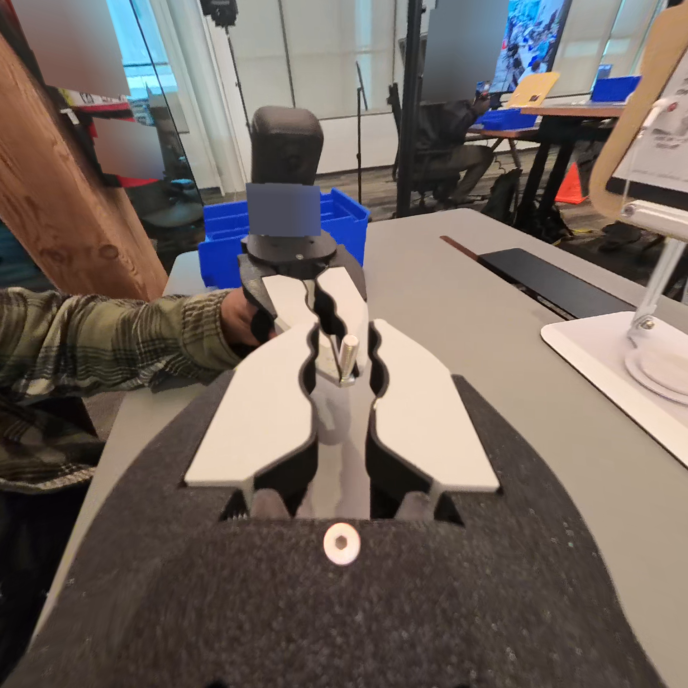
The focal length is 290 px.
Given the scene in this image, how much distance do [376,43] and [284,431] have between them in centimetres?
576.9

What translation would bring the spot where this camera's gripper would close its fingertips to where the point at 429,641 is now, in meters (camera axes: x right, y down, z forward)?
(0.012, 0.050, -0.104)

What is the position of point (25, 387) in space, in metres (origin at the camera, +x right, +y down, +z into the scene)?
(-0.360, 0.049, 0.326)

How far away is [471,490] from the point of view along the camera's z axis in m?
0.062

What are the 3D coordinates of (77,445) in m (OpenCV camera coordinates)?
(-0.331, 0.126, 0.359)

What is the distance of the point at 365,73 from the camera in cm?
417.2

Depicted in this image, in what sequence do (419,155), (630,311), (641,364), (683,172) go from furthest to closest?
(419,155), (630,311), (641,364), (683,172)

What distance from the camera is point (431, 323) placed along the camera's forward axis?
1.365ft

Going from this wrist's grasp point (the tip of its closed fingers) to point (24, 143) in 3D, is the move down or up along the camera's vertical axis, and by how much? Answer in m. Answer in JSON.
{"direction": "up", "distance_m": 0.342}

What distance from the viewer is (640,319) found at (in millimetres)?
350

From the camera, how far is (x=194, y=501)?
0.058 m

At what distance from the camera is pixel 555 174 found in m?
2.036

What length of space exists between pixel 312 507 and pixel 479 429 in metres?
0.208

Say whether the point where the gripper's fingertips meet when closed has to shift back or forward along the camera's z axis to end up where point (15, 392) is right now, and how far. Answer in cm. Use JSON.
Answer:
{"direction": "forward", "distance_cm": 18.1}

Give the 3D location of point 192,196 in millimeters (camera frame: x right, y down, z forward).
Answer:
(-1205, -1176, 2302)

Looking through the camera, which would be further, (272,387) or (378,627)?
(272,387)

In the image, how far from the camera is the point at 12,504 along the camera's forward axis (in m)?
0.263

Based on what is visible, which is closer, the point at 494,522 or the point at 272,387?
the point at 494,522

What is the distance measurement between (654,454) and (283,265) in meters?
0.359

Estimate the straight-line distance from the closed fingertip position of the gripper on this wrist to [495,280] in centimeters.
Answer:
44.9

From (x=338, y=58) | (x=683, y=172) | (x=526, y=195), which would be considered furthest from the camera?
(x=338, y=58)

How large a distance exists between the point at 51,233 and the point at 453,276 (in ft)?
2.647

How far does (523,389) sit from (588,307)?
8.48 inches

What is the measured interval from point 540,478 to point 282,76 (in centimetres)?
542.2

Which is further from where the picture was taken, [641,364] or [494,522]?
[641,364]

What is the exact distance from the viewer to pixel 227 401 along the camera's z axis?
0.269 feet

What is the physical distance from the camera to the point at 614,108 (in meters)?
1.322
